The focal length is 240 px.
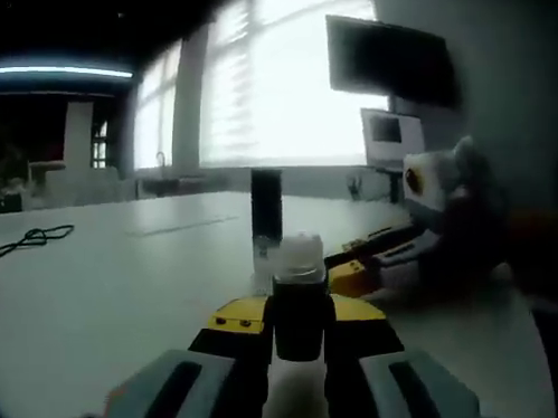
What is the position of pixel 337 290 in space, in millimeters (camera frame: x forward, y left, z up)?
(173, -44, -63)

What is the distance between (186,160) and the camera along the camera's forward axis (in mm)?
2351

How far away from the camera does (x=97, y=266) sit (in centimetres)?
25.1

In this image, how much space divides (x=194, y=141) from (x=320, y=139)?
1.410m

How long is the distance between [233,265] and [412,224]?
0.714ft

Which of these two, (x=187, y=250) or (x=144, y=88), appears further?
(x=144, y=88)

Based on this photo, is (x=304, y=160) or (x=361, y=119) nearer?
(x=361, y=119)

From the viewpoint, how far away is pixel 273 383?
111mm

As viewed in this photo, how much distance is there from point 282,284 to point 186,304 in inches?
5.59

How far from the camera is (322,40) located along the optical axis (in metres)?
1.277

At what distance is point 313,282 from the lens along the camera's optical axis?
100 mm

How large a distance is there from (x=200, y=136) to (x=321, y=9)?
5.156ft

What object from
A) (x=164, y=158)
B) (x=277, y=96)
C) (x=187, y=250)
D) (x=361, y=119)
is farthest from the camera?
(x=164, y=158)

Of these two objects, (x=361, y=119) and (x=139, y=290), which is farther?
(x=361, y=119)

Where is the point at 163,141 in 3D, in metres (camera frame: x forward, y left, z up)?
(2.677, 1.458, 0.829)

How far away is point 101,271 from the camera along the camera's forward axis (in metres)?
0.239

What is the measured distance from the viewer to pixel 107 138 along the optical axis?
3.869m

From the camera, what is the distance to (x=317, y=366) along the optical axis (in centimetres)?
12.4

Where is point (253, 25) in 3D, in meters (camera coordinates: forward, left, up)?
(1.630, 0.245, 1.597)

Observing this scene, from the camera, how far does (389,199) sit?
3.464 ft

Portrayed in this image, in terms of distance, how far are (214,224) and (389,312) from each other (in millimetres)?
445

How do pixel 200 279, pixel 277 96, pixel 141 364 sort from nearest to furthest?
1. pixel 141 364
2. pixel 200 279
3. pixel 277 96

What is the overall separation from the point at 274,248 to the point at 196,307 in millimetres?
112
